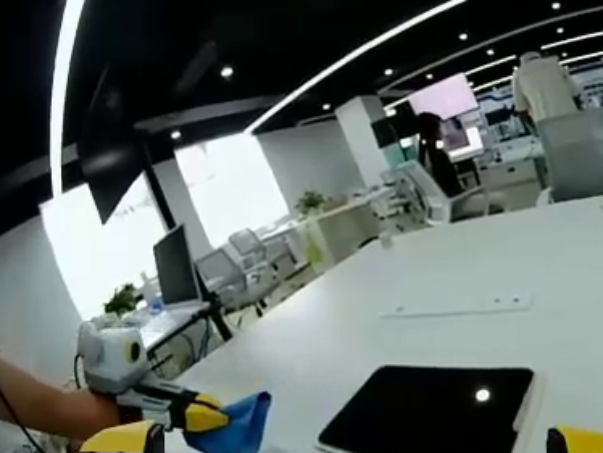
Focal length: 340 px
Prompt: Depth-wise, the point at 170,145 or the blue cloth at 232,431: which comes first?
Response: the blue cloth at 232,431

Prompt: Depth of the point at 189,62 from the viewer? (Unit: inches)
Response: around 126.0 inches

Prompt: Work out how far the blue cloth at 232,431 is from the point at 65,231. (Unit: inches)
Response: around 171.7 inches

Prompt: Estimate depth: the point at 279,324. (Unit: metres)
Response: around 0.834 metres

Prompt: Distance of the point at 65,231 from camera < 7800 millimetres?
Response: yep

